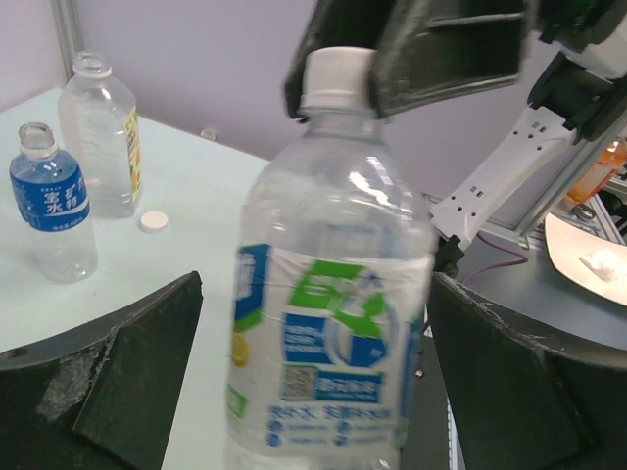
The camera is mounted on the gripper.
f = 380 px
Poking the blue-labelled bottle at (46, 176) so it drifts away from the white cap at (336, 70): right or left side, as the camera sees it?
Answer:
right
In a mirror-image copy of this photo, is the blue-labelled bottle at (46, 176) to the left or right of the white cap at (336, 70)?
Answer:
right
Suppose the blue-labelled bottle at (46, 176) and the white cap at (336, 70) traded spots. Would the blue-labelled bottle at (46, 176) then be nearer the camera than the white cap at (336, 70)?
Answer:
yes
